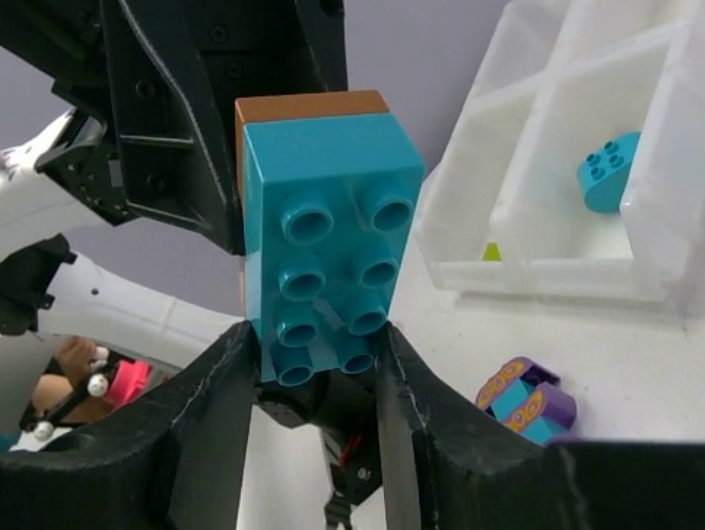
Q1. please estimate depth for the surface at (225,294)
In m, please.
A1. Measured from the camera, the surface at (225,294) is 0.868 meters away.

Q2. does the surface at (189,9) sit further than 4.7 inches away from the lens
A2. yes

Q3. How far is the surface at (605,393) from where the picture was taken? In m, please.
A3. The surface at (605,393) sits 0.399 meters from the camera.

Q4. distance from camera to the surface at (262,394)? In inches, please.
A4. The surface at (262,394) appears at a camera distance of 21.5 inches.

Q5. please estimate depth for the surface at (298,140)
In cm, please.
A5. Seen from the camera, the surface at (298,140) lies at a depth of 10.9 centimeters.

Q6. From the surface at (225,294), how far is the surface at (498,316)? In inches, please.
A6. The direct distance between the surface at (225,294) and the surface at (498,316) works out to 18.6 inches.

